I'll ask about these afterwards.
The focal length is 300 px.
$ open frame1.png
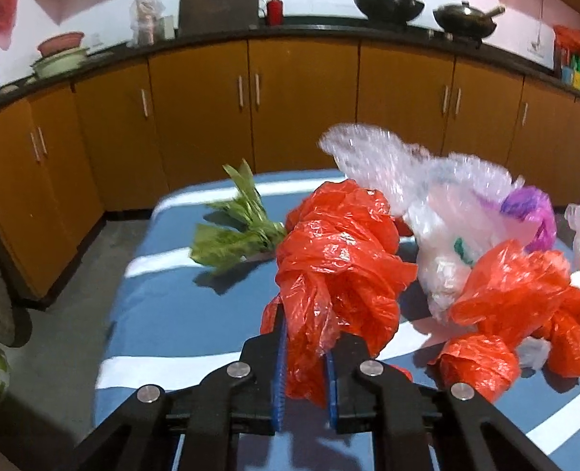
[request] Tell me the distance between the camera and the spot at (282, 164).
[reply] 111.8 cm
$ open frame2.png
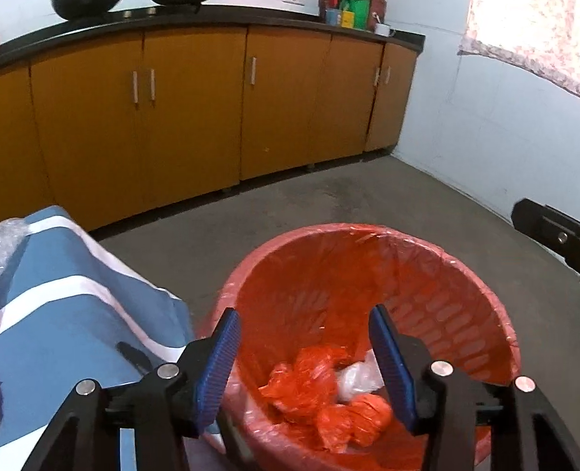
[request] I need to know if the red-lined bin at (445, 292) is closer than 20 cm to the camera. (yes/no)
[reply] No
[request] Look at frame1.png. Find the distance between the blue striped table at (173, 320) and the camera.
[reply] 23.5 cm
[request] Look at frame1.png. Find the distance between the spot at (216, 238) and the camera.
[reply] 25.2 cm
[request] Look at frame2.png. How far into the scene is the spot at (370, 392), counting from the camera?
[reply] 35.8 cm
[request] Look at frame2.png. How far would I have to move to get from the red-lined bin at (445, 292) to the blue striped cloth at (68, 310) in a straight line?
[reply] 38.8 cm
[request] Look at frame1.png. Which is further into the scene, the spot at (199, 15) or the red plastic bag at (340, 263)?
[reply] The spot at (199, 15)
